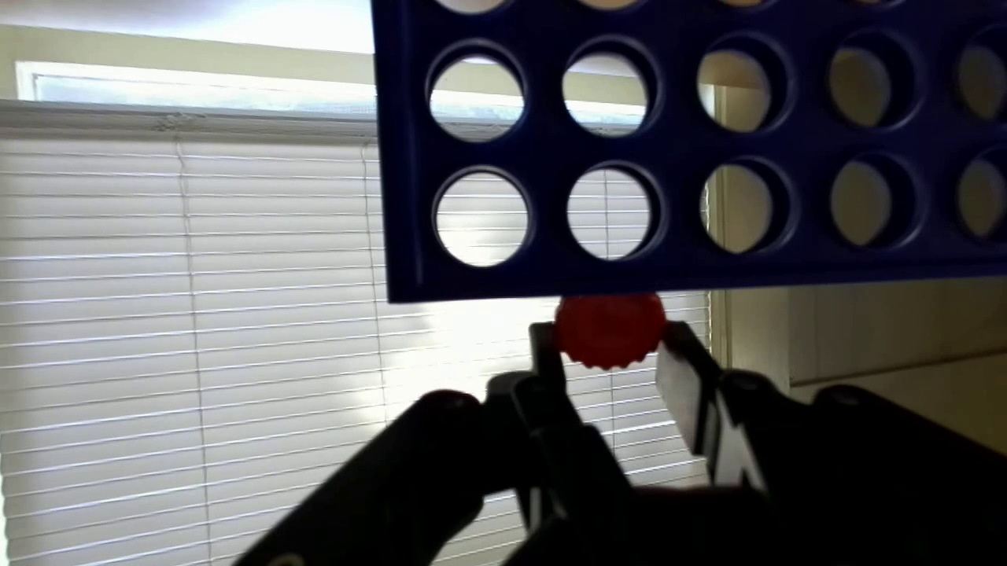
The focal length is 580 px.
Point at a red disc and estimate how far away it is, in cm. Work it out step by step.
Location: (609, 321)
Opposite edges: (554, 334), (663, 329)
Apparent size = sqrt((663 - 554)^2 + (334 - 329)^2) = 109 px
Physical size ≈ 2.9 cm
Distance from the camera = focal length * physical size / apparent size = 580 * 2.9 / 109 = 15.4 cm
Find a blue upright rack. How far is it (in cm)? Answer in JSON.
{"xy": [542, 278], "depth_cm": 14.7}
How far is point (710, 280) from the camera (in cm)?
15.0
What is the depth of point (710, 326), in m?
0.855
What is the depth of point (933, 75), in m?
0.150
